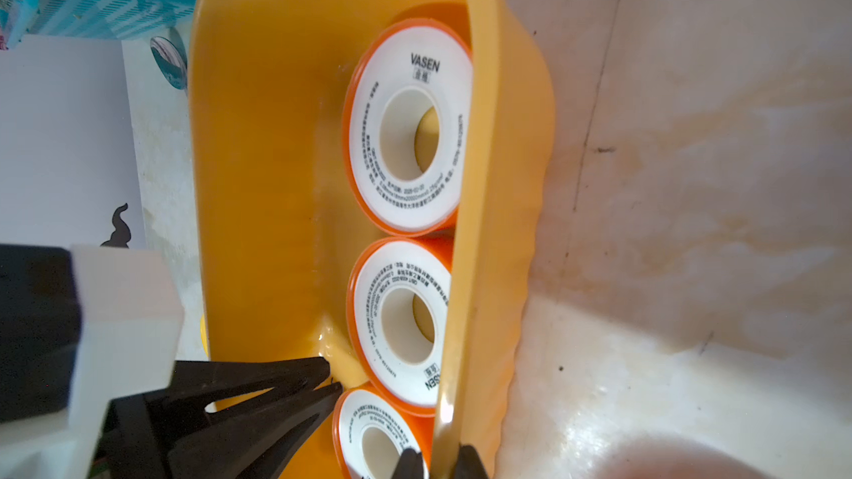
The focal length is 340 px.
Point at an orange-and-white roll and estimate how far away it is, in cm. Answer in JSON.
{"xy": [397, 304], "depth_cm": 15.5}
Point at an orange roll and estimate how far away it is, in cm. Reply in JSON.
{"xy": [374, 431], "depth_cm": 17.2}
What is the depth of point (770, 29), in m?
0.083
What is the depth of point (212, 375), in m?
0.159
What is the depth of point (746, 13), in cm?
8.6
